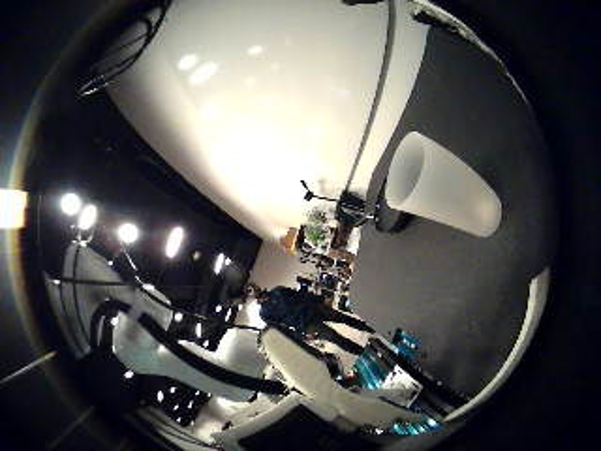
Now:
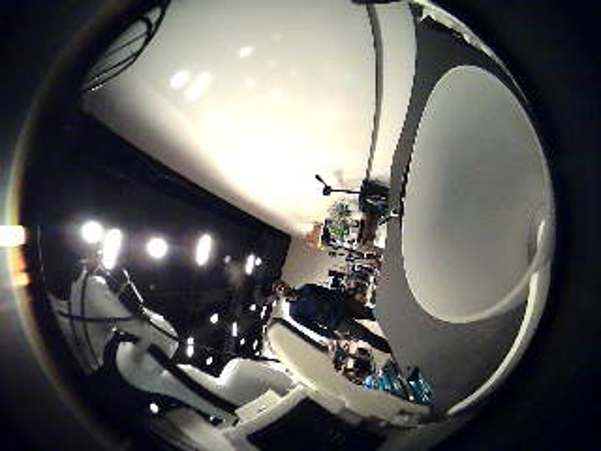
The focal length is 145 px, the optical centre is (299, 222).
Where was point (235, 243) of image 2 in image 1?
[206, 240]
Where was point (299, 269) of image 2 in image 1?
[267, 274]
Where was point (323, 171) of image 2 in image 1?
[308, 178]
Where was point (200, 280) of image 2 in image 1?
[167, 275]
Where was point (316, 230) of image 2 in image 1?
[290, 234]
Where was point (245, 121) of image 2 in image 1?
[247, 118]
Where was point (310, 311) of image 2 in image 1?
[280, 312]
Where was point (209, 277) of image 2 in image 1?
[176, 272]
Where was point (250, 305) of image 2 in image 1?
[216, 306]
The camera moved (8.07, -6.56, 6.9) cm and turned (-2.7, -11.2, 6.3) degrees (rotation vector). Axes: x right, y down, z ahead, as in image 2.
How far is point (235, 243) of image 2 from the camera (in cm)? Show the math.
Same point in image 1: (206, 240)
Lens distortion: too large to triangulate
Estimated depth ≈ 410.3 cm
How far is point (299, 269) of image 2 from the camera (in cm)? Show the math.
Same point in image 1: (267, 274)
Lens distortion: small
Without the rotation = (267, 274) rotated by (2.7, 11.2, -6.3) degrees = (301, 267)
Parallax in x = 301 - 299 = 2 px, too small to triangulate
Estimated depth ≈ 659.4 cm
